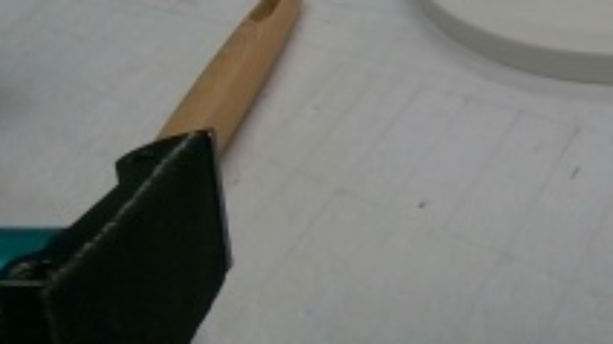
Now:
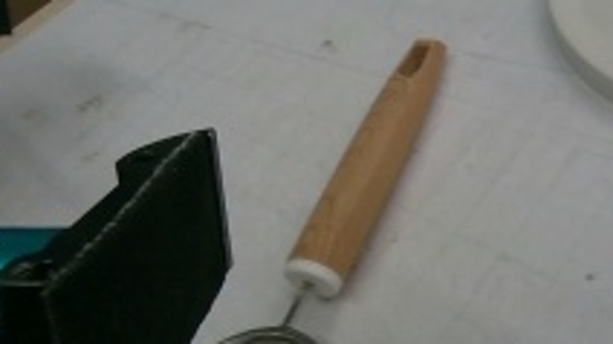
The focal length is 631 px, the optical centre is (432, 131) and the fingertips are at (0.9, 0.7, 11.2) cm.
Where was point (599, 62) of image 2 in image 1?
[450, 5]
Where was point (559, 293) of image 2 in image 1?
[391, 221]
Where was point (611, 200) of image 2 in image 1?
[449, 132]
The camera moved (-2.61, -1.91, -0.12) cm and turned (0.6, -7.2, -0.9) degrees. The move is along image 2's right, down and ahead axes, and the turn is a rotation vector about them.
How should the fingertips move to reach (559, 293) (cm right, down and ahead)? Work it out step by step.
Same point in image 1: (391, 221)
Lens distortion: small
Without the rotation = (391, 221) rotated by (-0.6, 7.2, 0.9) degrees = (469, 228)
Shift in x = 469 − 559 = -90 px
Pixels from centre = 469 − 432 = 37 px
Depth = (focal length × move right − pixels from centre × move ahead) ÷ shift = (631 × (-2.61) − 37 × (-0.12)) ÷ (-90) = (-1646.91 − (-4.44)) ÷ (-90) = -1642.47 ÷ (-90) = 18.2 cm
Right of the camera = (x − centre x) × depth ÷ focal length = (559 − 432) × 18.2 ÷ 631 = 3.7 cm
Down from the camera = (y − centre y) × depth ÷ focal length = (293 − 131) × 18.2 ÷ 631 = 4.7 cm
From the fingertips = (right, down, depth) − fingertips = (3.7, 4.7, 18.2) − (0.9, 0.7, 11.2) = (2.8, 4.0, 7.0) cm
Would the fingertips close on that exact spot? no
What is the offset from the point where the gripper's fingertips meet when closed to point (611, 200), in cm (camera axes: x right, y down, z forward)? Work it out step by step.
Same point in image 1: (449, 132)
Lens distortion: small
Without the rotation = (449, 132) rotated by (-0.6, 7.2, 0.9) degrees = (529, 140)
Shift in x = 529 − 611 = -82 px
Pixels from centre = 529 − 432 = 97 px
Depth = (focal length × move right − pixels from centre × move ahead) ÷ shift = (631 × (-2.61) − 97 × (-0.12)) ÷ (-82) = (-1646.91 − (-11.64)) ÷ (-82) = -1635.27 ÷ (-82) = 19.9 cm
Right of the camera = (x − centre x) × depth ÷ focal length = (611 − 432) × 19.9 ÷ 631 = 5.6 cm
Down from the camera = (y − centre y) × depth ÷ focal length = (200 − 131) × 19.9 ÷ 631 = 2.2 cm
From the fingertips = (right, down, depth) − fingertips = (5.6, 2.2, 19.9) − (0.9, 0.7, 11.2) = (4.7, 1.5, 8.7) cm
Would the fingertips close on that exact spot? no
